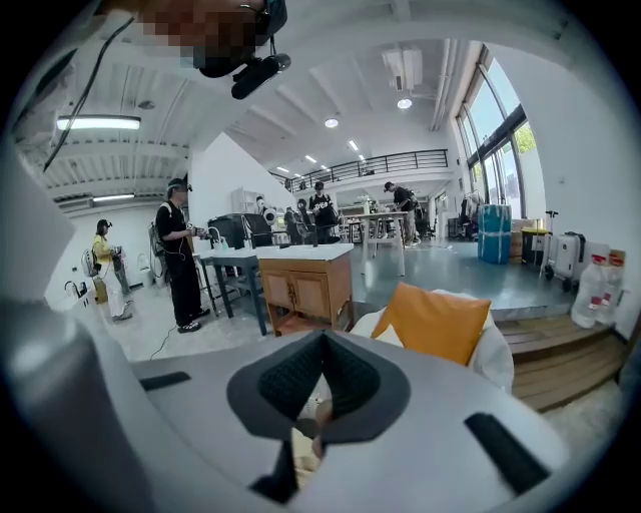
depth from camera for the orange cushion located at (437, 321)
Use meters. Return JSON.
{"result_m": 0.564}
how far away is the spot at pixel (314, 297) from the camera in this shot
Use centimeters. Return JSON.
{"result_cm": 89.8}
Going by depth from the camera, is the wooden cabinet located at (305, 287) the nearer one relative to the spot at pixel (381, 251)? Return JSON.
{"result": true}
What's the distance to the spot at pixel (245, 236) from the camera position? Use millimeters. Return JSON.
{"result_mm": 2667}
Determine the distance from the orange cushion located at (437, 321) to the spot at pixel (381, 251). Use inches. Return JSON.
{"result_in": 114.6}
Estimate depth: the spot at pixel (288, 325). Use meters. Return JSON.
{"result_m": 1.253}
